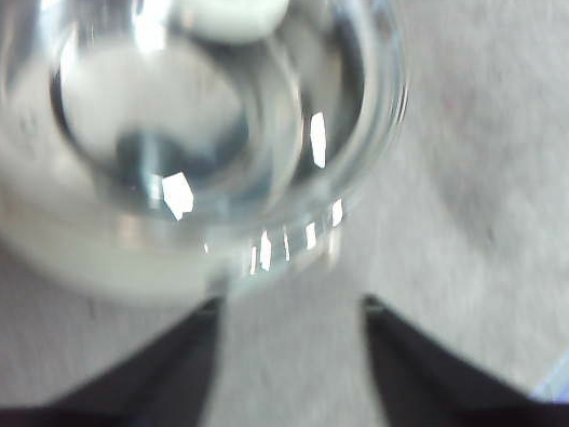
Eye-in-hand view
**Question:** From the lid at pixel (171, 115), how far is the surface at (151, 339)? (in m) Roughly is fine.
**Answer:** 0.15 meters

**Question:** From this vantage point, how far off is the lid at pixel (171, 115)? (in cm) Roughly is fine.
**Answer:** 33 centimeters

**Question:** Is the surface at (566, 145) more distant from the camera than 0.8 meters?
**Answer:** No

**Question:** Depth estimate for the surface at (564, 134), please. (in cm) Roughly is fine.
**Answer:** 54 centimeters

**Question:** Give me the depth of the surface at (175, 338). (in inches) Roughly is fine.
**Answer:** 4 inches

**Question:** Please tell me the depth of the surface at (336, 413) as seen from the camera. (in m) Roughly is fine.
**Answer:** 0.35 meters

